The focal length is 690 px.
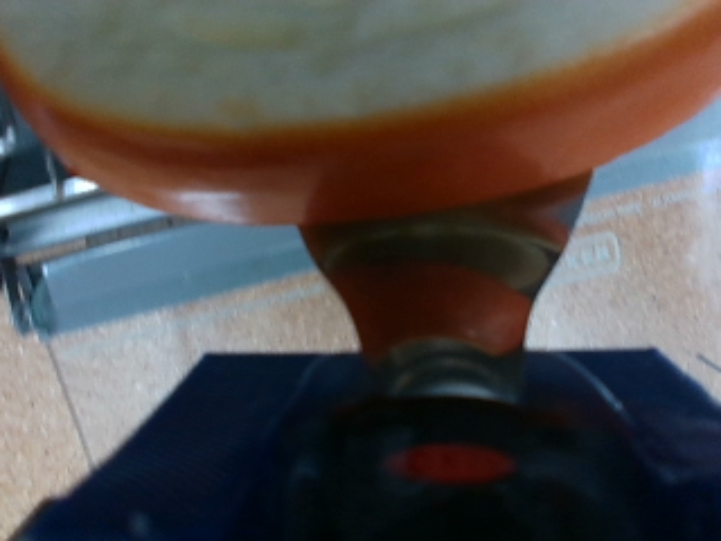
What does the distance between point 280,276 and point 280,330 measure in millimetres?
70

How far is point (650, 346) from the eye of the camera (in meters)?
0.27

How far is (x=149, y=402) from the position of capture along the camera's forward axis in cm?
27.0

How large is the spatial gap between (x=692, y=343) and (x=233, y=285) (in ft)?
0.60

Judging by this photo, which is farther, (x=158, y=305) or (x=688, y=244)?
(x=688, y=244)

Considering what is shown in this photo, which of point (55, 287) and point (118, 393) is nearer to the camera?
point (55, 287)

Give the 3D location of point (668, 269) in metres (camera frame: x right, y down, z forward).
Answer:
(0.115, 0.000, 0.270)

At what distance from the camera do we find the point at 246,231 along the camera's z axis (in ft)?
0.64

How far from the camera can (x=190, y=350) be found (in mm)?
269

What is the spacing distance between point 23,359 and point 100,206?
0.12 metres

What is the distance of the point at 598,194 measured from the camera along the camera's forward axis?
206mm

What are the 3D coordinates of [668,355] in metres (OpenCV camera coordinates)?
(0.116, 0.034, 0.272)

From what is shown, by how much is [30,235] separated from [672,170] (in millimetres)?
181

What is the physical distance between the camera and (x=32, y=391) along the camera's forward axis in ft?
0.88

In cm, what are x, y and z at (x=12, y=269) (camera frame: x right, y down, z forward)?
(-9.9, 0.0, 19.2)

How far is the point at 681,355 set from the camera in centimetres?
27.2

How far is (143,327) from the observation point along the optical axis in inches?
10.56

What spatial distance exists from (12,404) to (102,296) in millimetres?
102

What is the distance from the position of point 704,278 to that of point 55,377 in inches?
10.04

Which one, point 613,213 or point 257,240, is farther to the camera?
point 613,213

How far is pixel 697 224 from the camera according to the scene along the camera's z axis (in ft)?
0.89
